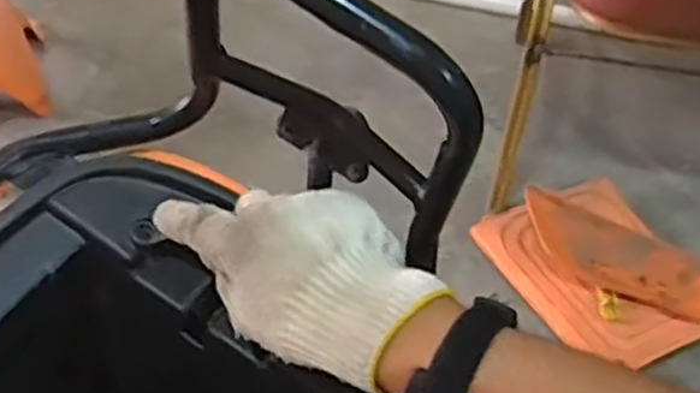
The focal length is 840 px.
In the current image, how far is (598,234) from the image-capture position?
127.4 centimetres

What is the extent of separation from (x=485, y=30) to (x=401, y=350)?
1424mm

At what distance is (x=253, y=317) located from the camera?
0.433 metres

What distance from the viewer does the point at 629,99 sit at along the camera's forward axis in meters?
1.619

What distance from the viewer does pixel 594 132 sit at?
1.644m

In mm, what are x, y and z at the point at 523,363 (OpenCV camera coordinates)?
(77, 74, 361)

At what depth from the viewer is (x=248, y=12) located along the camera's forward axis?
5.567 feet

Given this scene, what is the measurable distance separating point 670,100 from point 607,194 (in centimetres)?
30.2

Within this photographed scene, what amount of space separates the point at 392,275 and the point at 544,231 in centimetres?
88.7

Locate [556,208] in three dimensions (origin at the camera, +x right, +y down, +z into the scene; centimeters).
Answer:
(31.3, 1.9, 125.7)

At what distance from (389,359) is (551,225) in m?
0.916

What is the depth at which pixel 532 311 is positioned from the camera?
127.3 cm

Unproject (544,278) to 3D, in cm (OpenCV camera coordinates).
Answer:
(30.4, 12.8, 128.8)

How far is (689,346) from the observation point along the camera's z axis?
1235 mm

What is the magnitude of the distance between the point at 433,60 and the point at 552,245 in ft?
2.987

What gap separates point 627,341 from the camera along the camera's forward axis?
1.144 m

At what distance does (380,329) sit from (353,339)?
15mm

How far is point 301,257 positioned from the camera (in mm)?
420
